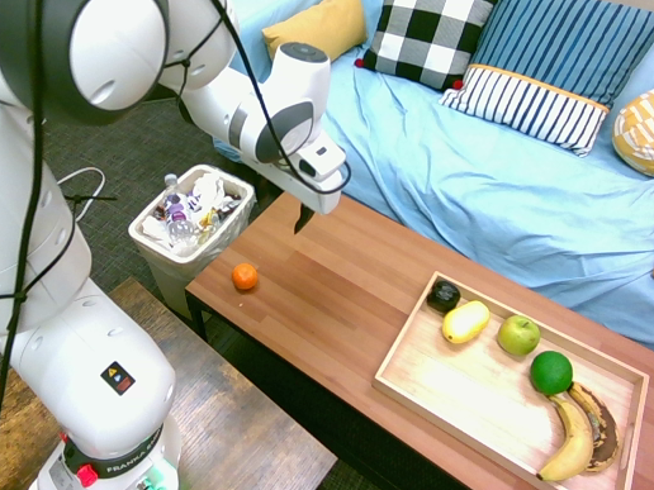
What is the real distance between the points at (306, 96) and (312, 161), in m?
0.112
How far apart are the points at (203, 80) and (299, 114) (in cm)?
21.8
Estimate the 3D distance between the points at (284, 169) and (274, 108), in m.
0.197
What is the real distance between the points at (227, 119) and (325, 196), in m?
0.213
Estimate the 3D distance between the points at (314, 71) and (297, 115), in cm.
6.8
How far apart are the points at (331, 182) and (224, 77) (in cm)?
23.5
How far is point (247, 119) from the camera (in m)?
0.669
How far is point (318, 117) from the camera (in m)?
0.752
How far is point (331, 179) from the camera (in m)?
0.796
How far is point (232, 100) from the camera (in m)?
0.683
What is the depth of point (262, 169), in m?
0.888
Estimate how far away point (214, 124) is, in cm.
70.4
